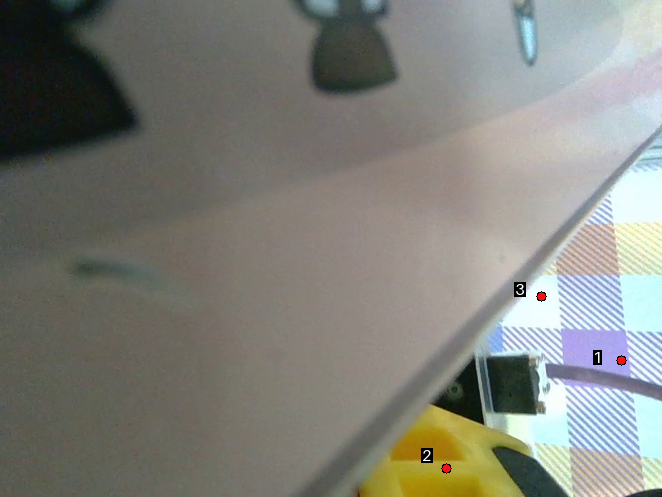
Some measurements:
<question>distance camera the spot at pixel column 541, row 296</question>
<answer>0.679 metres</answer>
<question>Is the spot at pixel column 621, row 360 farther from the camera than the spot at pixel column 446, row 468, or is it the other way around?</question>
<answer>the spot at pixel column 621, row 360</answer>
